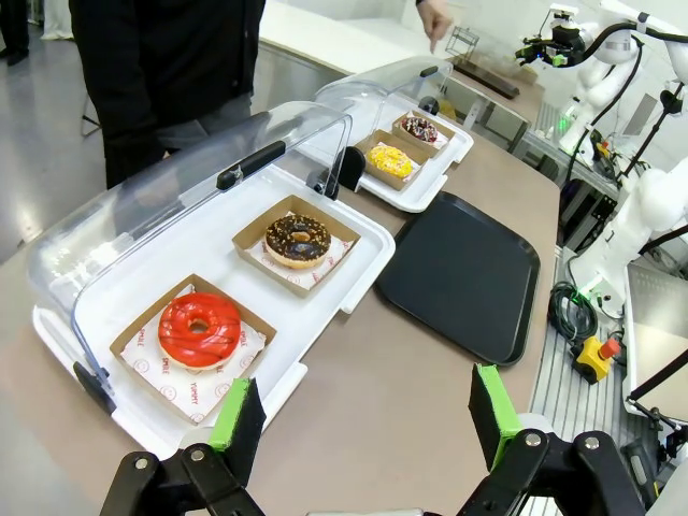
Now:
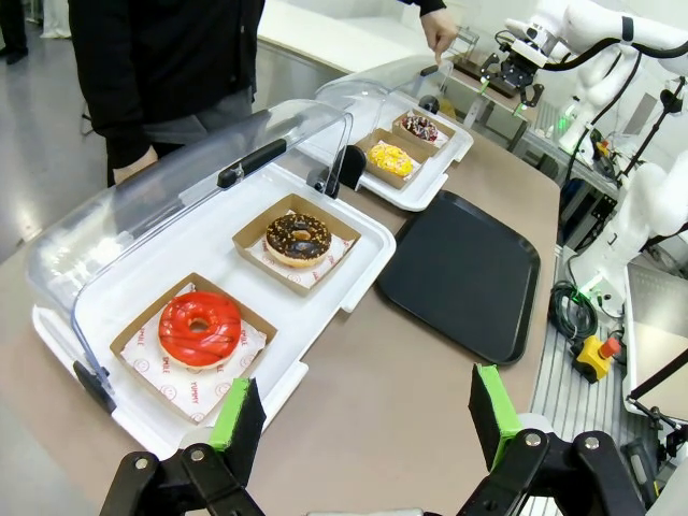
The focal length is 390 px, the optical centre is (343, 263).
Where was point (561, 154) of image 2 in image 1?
[561, 155]
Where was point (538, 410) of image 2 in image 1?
[537, 410]
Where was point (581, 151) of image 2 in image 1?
[581, 151]
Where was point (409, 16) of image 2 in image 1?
[409, 17]
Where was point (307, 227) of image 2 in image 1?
[307, 228]
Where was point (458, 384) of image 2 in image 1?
[457, 384]
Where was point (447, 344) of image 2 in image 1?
[447, 345]
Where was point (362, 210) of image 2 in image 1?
[362, 211]
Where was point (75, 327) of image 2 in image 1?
[75, 328]
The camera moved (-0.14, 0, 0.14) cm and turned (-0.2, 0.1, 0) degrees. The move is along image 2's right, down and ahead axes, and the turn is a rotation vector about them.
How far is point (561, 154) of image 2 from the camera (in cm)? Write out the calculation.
Same point in image 1: (561, 155)
Lens distortion: too large to triangulate
Estimated depth ≈ 136.2 cm
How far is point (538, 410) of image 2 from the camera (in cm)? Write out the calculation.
Same point in image 1: (537, 410)
Lens distortion: too large to triangulate
Estimated depth ≈ 65.5 cm
